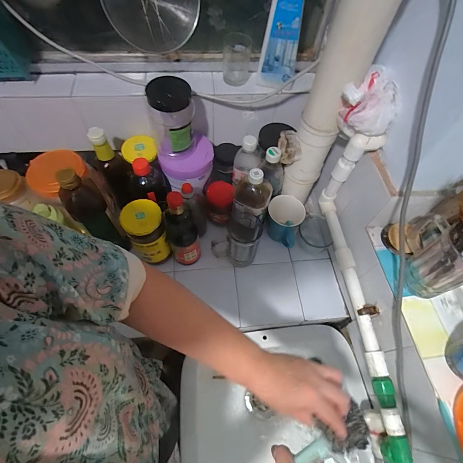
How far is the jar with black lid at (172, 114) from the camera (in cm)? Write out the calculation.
Opposite edges: (165, 75), (178, 153)
True size ≈ 16.7 cm
Size in pixels = √((178 − 165)² + (153 − 75)²) = 79 px
Focal length ≈ 270 px
Distance = focal length × true size ÷ size in pixels = 270 × 16.7 ÷ 79 = 57.1 cm
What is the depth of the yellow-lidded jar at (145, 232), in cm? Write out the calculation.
Opposite edges: (133, 201), (162, 262)
True size ≈ 15.2 cm
Size in pixels = √((162 − 133)² + (262 − 201)²) = 68 px
Distance = focal length × true size ÷ size in pixels = 270 × 15.2 ÷ 68 = 60.4 cm
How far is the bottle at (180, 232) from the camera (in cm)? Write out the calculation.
Opposite edges: (175, 191), (187, 265)
True size ≈ 16.2 cm
Size in pixels = √((187 − 175)² + (265 − 191)²) = 75 px
Distance = focal length × true size ÷ size in pixels = 270 × 16.2 ÷ 75 = 58.3 cm
